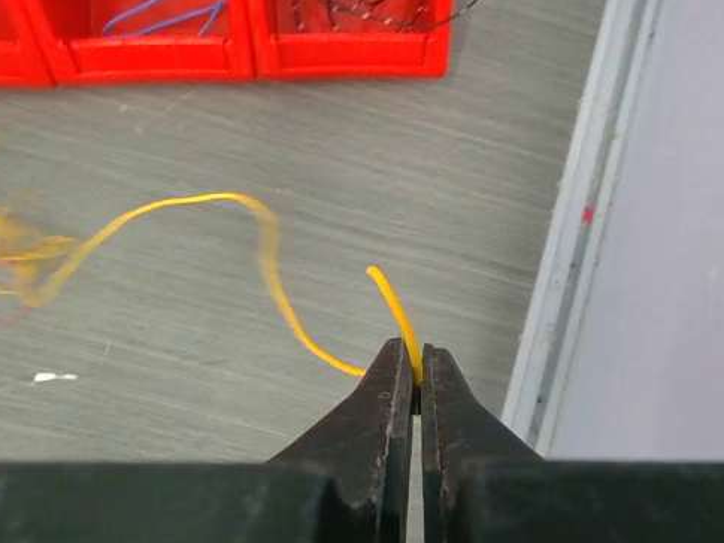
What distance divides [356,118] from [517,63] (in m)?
0.122

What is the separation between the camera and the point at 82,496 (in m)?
0.035

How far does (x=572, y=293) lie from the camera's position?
1.415ft

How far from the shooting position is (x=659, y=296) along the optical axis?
13.37 inches

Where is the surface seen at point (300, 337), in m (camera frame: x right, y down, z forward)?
(-0.039, 0.044, 0.431)

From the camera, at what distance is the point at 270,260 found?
0.436 metres

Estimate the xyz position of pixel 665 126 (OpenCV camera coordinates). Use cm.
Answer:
(19.2, -9.2, 39.2)

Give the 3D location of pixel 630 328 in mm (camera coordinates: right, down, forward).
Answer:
(158, 34, 364)

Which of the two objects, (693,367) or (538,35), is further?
(538,35)

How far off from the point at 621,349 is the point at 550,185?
13.4cm

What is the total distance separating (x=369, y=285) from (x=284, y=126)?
0.402 ft

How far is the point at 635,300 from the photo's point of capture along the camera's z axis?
368 mm

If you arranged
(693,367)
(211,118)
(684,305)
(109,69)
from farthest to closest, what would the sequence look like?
(211,118), (109,69), (684,305), (693,367)

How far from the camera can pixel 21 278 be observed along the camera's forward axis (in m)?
0.435

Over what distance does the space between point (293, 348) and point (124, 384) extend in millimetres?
109

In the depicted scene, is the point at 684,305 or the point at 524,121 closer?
the point at 684,305

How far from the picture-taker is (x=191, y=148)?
0.444 m

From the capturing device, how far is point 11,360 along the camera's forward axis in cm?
43.0

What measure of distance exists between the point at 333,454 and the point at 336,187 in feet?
1.204

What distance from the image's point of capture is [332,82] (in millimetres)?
449

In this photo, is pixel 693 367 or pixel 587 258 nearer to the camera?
pixel 693 367

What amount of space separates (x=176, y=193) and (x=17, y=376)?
0.153m

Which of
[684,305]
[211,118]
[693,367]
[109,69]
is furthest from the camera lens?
[211,118]
